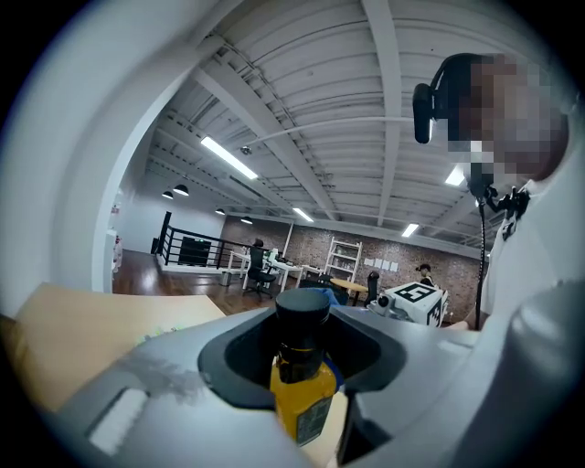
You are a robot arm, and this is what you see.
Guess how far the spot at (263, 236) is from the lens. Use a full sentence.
The spot at (263, 236) appears at a camera distance of 18.0 feet.

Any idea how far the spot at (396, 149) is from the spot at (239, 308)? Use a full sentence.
A straight line from the spot at (396, 149) to the spot at (239, 308) would be 10.6 feet long.

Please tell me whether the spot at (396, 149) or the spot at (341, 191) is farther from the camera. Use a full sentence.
Looking at the spot at (396, 149) and the spot at (341, 191), the one further back is the spot at (341, 191).

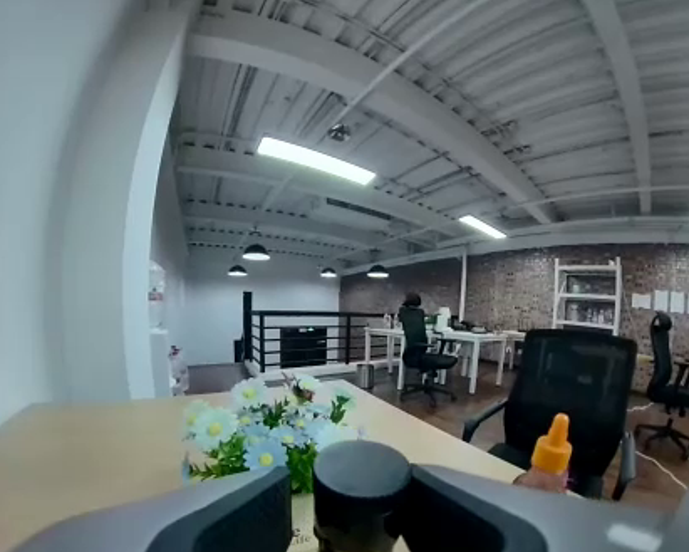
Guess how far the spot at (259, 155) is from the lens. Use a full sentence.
The spot at (259, 155) appears at a camera distance of 10.4 feet.

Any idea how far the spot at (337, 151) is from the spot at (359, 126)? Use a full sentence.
A straight line from the spot at (337, 151) to the spot at (359, 126) would be 1.8 feet long.

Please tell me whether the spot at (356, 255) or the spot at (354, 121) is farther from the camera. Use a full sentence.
Looking at the spot at (356, 255) and the spot at (354, 121), the one further back is the spot at (356, 255).

